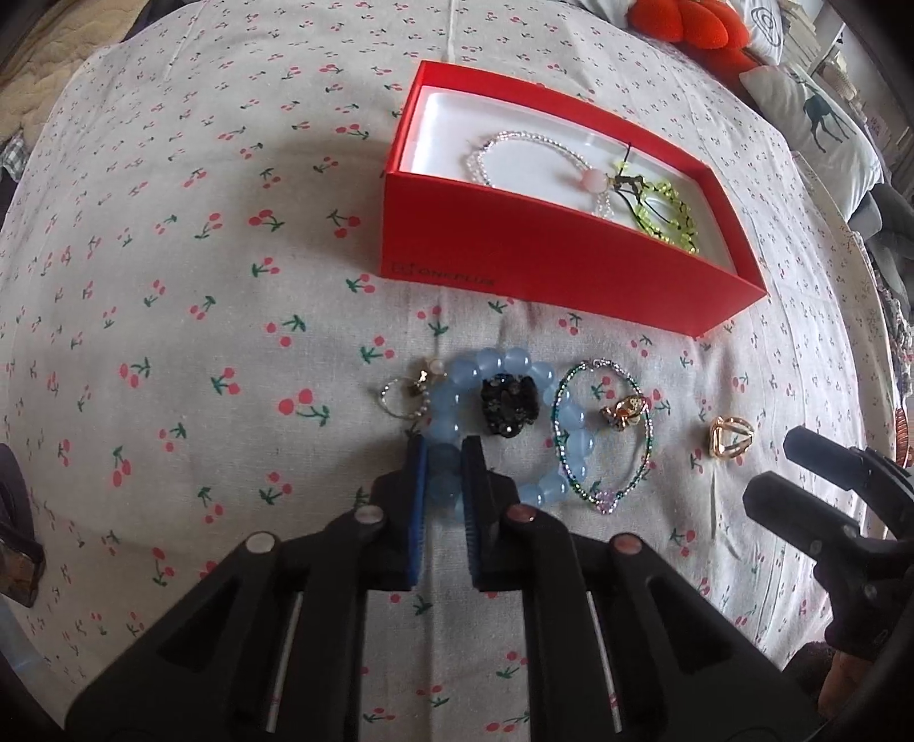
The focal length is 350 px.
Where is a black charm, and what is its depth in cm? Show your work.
Pixel: (508, 408)
Edge pixels: (507, 373), (513, 436)
Apparent size = √((513 - 507)² + (436 - 373)²) = 63 px
Physical size ≈ 2.3 cm
Depth = focal length × physical size / apparent size = 350 × 2.3 / 63 = 12.8 cm
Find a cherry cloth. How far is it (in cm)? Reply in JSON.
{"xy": [171, 285], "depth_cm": 11.9}
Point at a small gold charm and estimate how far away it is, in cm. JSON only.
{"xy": [622, 411], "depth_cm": 14.0}
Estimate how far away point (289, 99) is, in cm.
16.6
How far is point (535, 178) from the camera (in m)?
0.129
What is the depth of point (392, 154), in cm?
9.3
